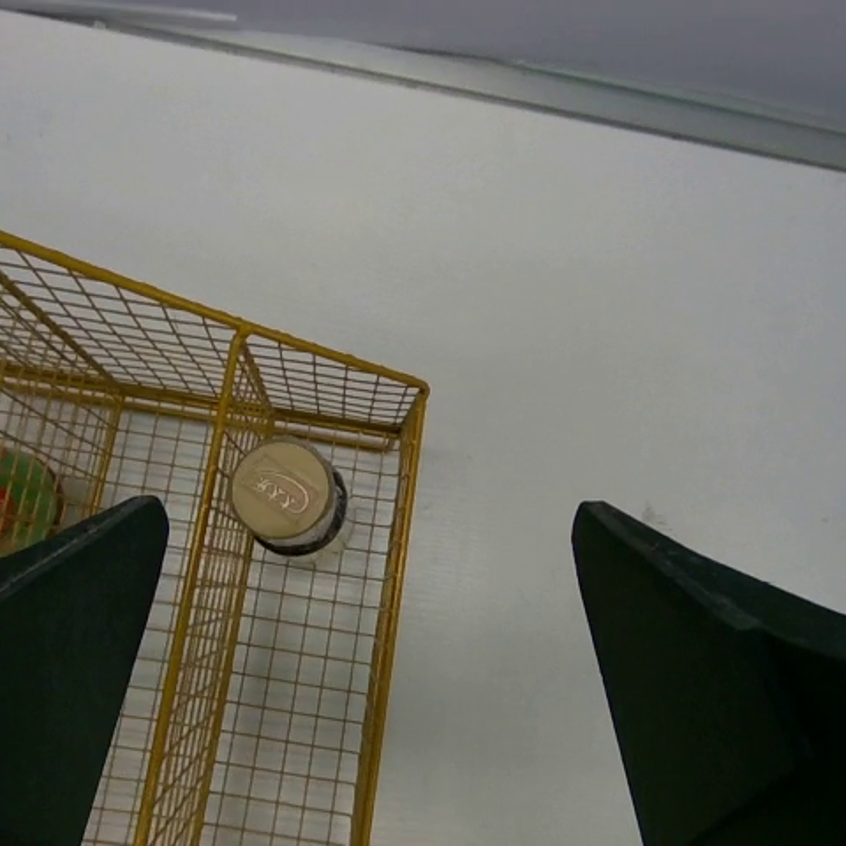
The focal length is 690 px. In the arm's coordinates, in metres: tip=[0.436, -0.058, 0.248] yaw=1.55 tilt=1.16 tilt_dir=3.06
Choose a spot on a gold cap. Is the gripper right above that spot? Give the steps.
Gold cap: at (282, 494)
Going straight down, the gripper lands at: (327, 581)
Gap right in the image ≈ -0.019 m
Gap up in the image ≈ 0.012 m
Image right, in the arm's axes = (cos(yaw), sin(yaw)) = (cos(1.55), sin(1.55)) = (0.021, 1.000)
Image up, in the arm's axes = (-sin(yaw), cos(yaw)) = (-1.000, 0.021)
Move = gap right · image right + gap up · image up = -0.019 · (0.021, 1.000) + 0.012 · (-1.000, 0.021) = (-0.012, -0.019) m
Goal = tip + move = (0.436, -0.058) + (-0.012, -0.019) = (0.424, -0.077) m
Length of the move = √((-0.012)² + (-0.019)²) = 0.022 m
Lined up (within 0.02 m)? 0.022 ≥ 0.02, so no
